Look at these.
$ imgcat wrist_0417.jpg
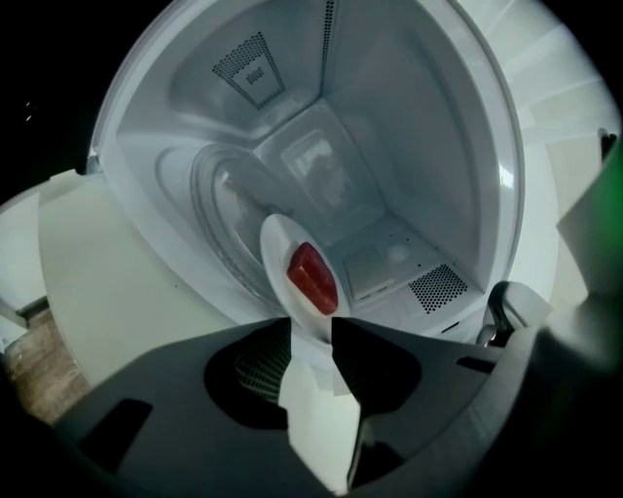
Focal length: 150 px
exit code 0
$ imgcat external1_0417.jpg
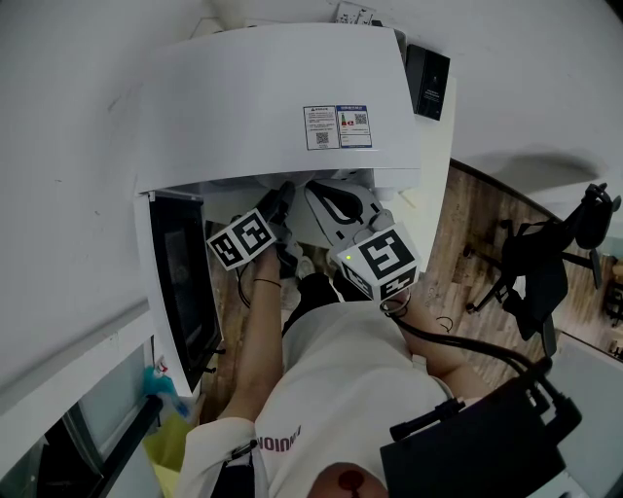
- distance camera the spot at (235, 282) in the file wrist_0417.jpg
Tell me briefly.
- Roughly 78 mm from the viewpoint.
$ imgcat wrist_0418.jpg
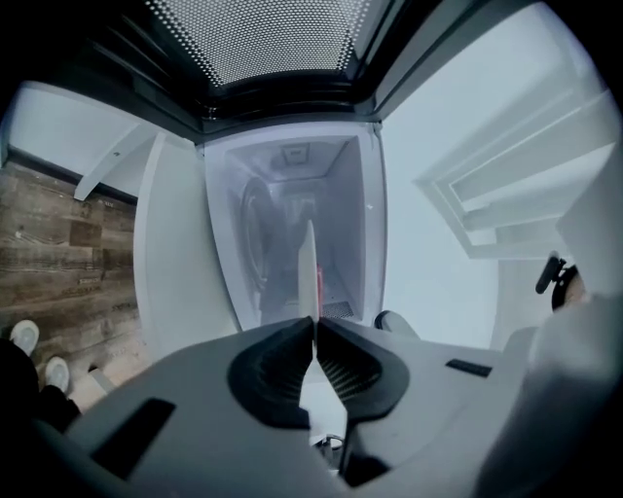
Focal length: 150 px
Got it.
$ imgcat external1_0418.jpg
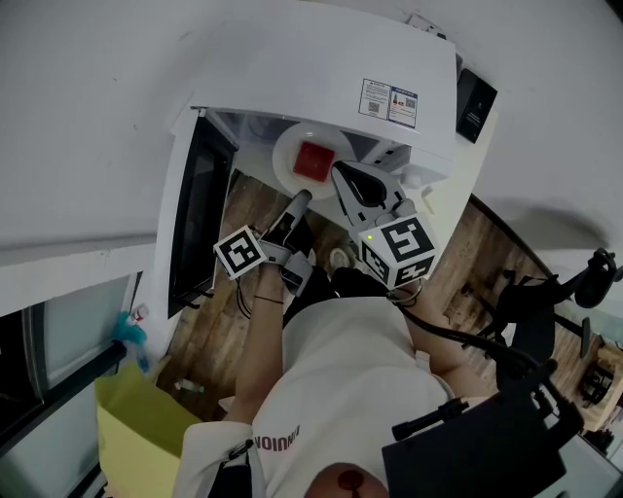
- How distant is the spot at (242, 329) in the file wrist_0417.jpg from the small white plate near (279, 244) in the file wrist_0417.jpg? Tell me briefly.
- Around 72 mm, point to point.
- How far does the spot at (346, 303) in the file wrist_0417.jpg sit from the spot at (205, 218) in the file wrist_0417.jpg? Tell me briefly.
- About 171 mm.
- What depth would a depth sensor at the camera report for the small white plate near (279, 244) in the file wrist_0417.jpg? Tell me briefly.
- Close to 124 mm.
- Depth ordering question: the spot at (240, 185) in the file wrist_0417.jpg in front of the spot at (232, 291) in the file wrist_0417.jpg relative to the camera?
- no
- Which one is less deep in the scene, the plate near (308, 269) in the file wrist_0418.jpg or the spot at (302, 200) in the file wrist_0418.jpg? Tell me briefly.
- Looks like the plate near (308, 269) in the file wrist_0418.jpg.
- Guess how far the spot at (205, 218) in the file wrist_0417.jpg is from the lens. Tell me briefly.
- Close to 79 mm.
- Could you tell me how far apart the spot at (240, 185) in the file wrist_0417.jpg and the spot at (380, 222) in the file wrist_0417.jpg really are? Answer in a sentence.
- I'd say 256 mm.
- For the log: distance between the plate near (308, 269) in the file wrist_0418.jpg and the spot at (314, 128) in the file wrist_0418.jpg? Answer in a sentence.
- I get 167 mm.
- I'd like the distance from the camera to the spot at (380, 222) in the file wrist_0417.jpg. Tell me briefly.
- 278 mm.
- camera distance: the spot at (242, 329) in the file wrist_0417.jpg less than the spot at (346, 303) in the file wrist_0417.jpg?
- yes
